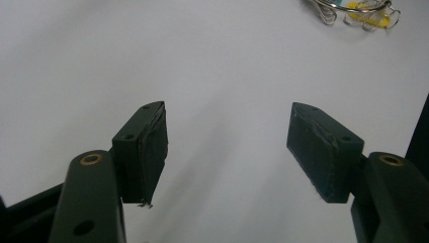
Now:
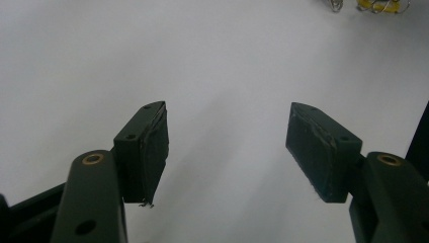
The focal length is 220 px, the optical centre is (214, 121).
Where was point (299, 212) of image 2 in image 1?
[297, 232]
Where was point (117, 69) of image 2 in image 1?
[113, 97]
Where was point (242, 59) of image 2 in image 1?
[236, 79]
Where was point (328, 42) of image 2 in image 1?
[322, 56]
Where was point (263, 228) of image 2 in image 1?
out of view
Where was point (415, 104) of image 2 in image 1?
[411, 116]
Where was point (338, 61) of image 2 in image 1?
[332, 75]
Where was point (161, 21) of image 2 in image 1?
[154, 45]
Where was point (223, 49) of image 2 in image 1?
[216, 70]
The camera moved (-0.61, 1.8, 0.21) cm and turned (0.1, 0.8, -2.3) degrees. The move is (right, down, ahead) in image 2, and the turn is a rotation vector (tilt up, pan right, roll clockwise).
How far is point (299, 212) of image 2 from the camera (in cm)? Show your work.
Match in image 1: (297, 232)
Lens distortion: small
Without the rotation = (297, 232) rotated by (-0.1, -0.8, 2.3) degrees = (289, 235)
Disparity in y = 235 - 212 = 23 px
Pixels from centre = 235 - 121 = 114 px
Depth = (focal length * move down - pixels from centre * move ahead) / disparity = (220 * 1.8 - 114 * 0.21) / 23 = (396 - 23.94) / 23 = 372.06 / 23 = 16.2 cm
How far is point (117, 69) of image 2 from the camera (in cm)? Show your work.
Match in image 1: (113, 97)
Lens distortion: small
Without the rotation = (113, 97) rotated by (-0.1, -0.8, 2.3) degrees = (110, 93)
Disparity in y = 93 - 69 = 24 px
Pixels from centre = 93 - 121 = -28 px
Depth = (focal length * move down - pixels from centre * move ahead) / disparity = (220 * 1.8 - (-28) * 0.21) / 24 = (396 - (-5.88)) / 24 = 401.88 / 24 = 16.7 cm
